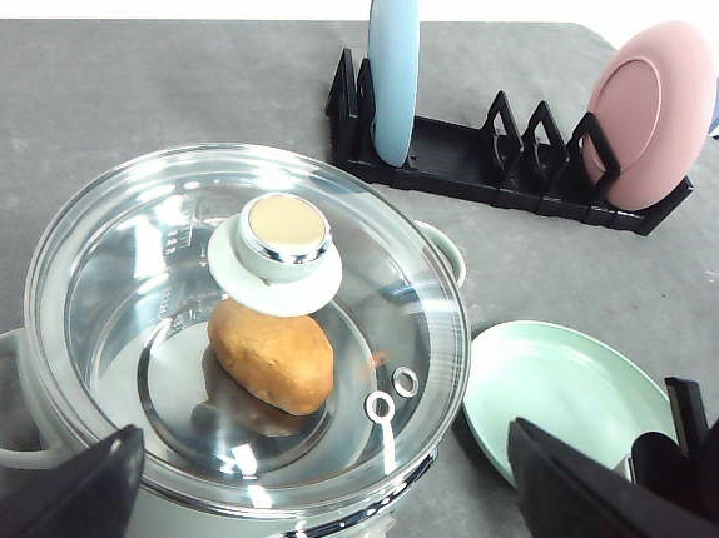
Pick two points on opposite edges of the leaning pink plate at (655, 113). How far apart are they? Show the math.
Real size ≈ 18.5 cm
Opposite edges: (651, 26), (651, 205)
Apparent size = 205 - 26 = 179 px
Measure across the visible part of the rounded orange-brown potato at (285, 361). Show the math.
Real size ≈ 8.2 cm
Opposite edges: (211, 346), (333, 372)
Apparent size = sqrt((333 - 211)^2 + (372 - 346)^2) = 125 px
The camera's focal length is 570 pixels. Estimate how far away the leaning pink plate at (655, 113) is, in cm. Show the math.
Distance = focal length * real size / apparent size = 570 * 18.5 / 179 = 58.9 cm
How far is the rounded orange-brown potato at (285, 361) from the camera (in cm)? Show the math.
Distance = focal length * real size / apparent size = 570 * 8.2 / 125 = 37.4 cm
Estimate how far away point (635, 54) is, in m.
0.612
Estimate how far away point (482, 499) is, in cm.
44.0
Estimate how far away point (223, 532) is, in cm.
26.3
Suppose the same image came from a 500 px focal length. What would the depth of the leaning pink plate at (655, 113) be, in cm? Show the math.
Distance = focal length * real size / apparent size = 500 * 18.5 / 179 = 51.7 cm
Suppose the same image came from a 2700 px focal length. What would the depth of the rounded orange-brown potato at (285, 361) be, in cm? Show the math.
Distance = focal length * real size / apparent size = 2700 * 8.2 / 125 = 177.1 cm
